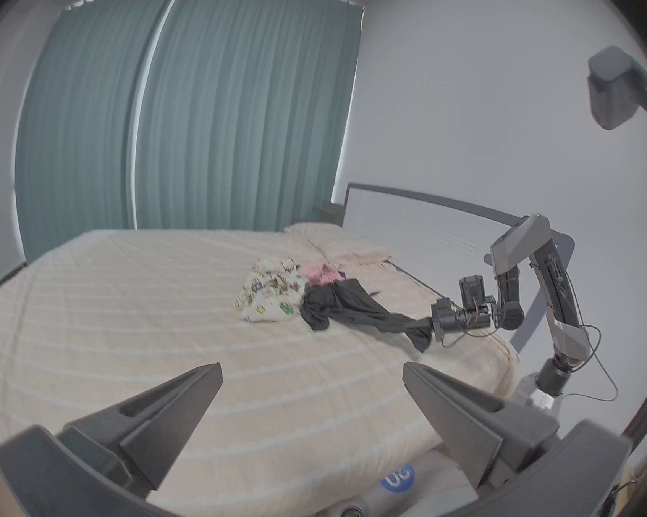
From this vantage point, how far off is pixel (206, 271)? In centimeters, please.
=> I'd say 72.6 centimeters.
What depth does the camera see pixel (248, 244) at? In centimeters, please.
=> 110.8 centimeters.
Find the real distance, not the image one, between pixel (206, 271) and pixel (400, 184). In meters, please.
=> The distance is about 1.135 meters.
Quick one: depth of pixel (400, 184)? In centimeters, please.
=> Approximately 112.3 centimeters.
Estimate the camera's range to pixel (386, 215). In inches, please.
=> It's about 47.4 inches away.
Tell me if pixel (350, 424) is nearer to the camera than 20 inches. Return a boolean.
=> True
